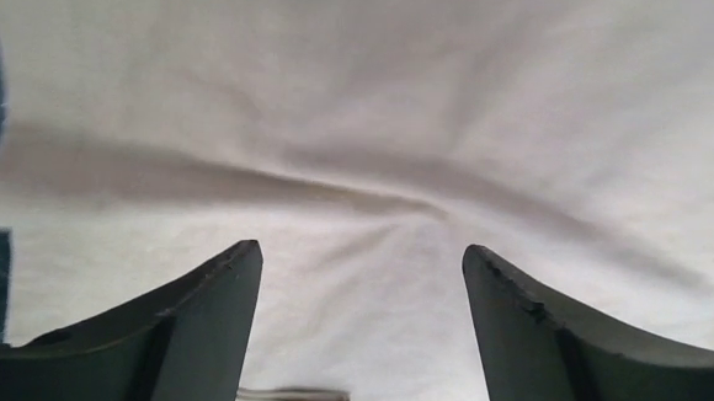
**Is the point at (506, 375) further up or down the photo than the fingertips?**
down

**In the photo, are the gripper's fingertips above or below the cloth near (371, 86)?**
below

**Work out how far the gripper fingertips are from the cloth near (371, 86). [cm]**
5.9 cm

